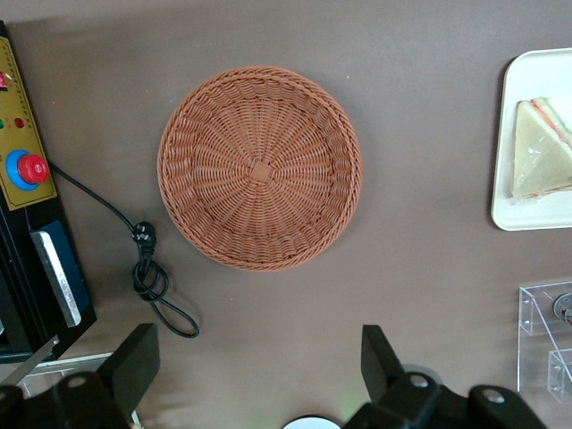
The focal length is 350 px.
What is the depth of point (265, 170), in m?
0.529
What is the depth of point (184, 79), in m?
0.514
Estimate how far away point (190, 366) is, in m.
0.655
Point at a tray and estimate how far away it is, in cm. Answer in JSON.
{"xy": [527, 219], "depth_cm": 55.6}
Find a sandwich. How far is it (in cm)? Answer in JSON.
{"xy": [540, 153], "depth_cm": 48.3}
